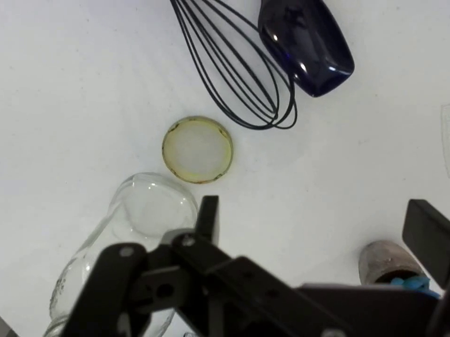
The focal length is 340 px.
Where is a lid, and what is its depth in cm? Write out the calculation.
Position in the image: (198, 150)
Edge pixels: (162, 150), (232, 150)
Apparent size = 232 - 162 = 70 px
Actual size ≈ 6.7 cm
Depth = focal length * actual size / apparent size = 340 * 6.7 / 70 = 32.5 cm
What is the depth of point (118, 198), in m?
0.355
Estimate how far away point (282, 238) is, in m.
0.378
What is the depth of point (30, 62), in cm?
29.5
